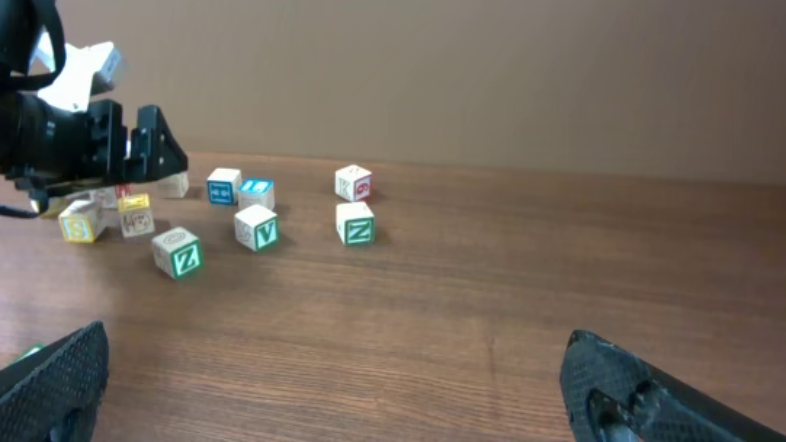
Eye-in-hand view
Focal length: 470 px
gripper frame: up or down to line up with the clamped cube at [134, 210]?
down
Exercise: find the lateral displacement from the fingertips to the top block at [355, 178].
19 mm to the right
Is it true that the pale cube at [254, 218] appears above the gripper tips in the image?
yes
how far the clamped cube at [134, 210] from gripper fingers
~418 mm
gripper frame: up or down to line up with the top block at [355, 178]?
down
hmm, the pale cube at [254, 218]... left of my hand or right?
left
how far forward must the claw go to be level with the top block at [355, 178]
~407 mm
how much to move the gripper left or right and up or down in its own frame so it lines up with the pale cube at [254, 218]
78 mm to the left and 147 mm down
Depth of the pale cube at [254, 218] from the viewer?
~444 mm
